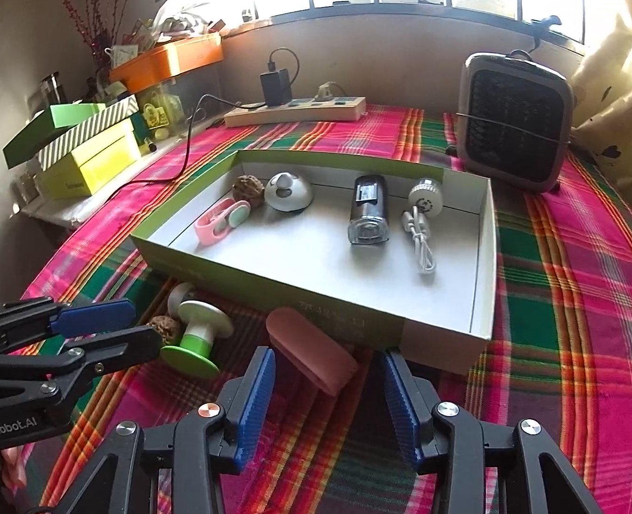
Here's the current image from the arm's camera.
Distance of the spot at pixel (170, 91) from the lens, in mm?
493

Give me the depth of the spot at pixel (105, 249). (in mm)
256

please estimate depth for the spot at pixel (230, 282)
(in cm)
15.8

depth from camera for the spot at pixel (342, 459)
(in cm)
10.3

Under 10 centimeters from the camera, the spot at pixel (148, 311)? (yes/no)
no

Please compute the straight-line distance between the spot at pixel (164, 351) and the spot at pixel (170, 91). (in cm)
59.8

